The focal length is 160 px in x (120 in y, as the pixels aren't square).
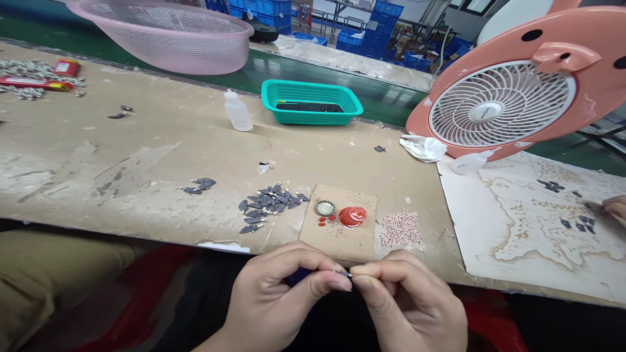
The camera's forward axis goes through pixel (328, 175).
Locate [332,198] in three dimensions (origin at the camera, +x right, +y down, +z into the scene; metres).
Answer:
(0.006, 0.050, 0.252)

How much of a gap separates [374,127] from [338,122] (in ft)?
0.349

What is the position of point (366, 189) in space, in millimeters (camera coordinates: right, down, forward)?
(68, 34, 280)

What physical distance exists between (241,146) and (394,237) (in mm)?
335

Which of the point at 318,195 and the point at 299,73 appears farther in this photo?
the point at 299,73

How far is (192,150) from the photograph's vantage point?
0.267 meters

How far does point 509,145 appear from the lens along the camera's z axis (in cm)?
30.0

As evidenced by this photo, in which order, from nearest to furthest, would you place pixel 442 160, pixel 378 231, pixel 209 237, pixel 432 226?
pixel 209 237 → pixel 378 231 → pixel 432 226 → pixel 442 160

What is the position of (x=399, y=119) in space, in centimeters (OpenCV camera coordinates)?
(21.1, -22.5, 46.6)

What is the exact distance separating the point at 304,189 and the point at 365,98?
485mm

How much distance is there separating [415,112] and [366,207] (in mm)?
326

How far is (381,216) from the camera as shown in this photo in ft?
0.837

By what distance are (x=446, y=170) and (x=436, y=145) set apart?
8.3 centimetres

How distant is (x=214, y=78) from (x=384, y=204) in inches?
25.25

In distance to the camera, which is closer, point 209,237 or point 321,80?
point 209,237

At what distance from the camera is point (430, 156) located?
349 mm

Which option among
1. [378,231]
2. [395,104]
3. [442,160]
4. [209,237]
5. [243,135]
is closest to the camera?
[209,237]

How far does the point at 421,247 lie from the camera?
0.767ft

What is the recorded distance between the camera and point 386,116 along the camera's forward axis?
461 mm

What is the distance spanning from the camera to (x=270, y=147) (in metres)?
0.304

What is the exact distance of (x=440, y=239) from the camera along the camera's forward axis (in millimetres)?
249

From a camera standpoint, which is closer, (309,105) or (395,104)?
(309,105)

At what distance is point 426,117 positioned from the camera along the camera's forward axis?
1.185ft
